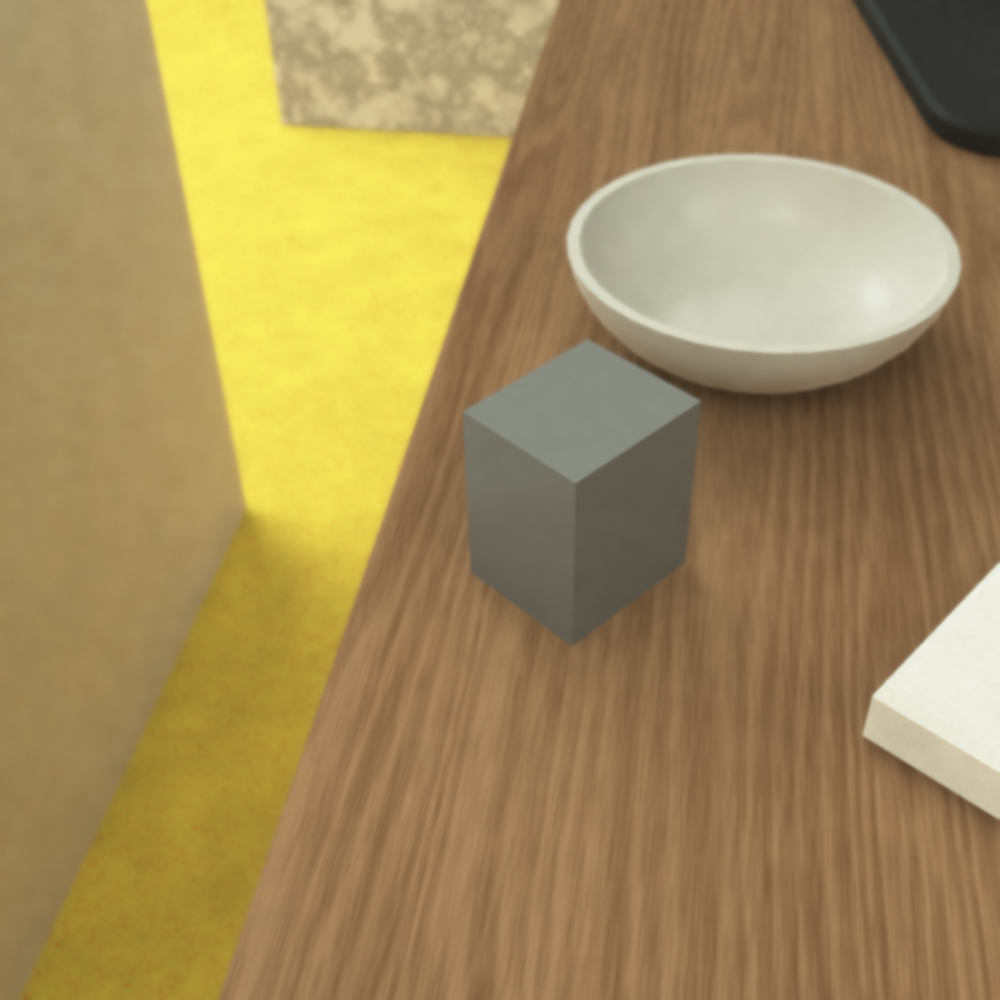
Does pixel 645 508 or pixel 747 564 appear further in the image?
pixel 747 564

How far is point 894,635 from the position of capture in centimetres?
26.6

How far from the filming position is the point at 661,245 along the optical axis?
0.363m

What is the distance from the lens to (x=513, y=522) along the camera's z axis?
0.260 m

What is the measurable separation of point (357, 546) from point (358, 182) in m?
0.716

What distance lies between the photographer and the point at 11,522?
2.690 ft

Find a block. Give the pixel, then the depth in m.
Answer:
[579, 487], 0.239 m

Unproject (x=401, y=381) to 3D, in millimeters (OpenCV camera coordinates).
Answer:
(-106, -127, 1413)

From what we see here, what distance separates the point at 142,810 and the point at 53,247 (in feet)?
1.405

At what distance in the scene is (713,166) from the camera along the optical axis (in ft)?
1.193

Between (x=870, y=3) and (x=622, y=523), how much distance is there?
0.330 meters

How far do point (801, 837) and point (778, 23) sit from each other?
37.4 centimetres

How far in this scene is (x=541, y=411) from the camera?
0.254 m

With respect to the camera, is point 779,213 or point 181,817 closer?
point 779,213

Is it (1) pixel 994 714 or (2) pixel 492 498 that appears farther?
(2) pixel 492 498

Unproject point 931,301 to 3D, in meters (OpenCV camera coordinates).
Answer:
(0.101, -0.046, 0.307)

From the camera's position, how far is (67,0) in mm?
832

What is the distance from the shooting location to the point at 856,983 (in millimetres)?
210
